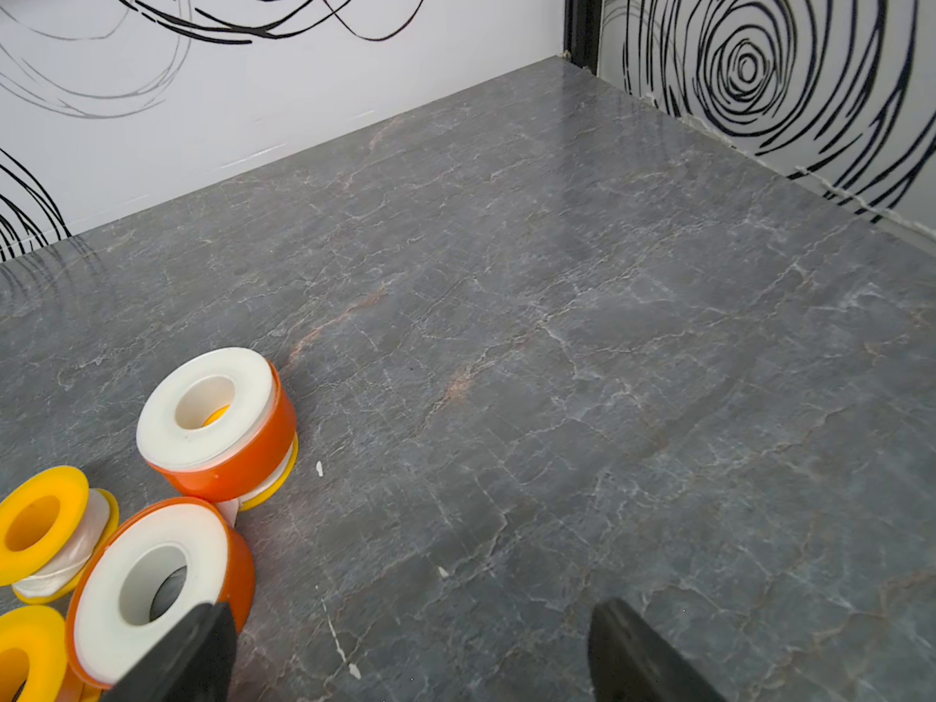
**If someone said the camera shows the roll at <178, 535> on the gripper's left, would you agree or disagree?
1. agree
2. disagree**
1. agree

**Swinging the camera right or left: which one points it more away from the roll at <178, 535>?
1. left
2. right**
2. right

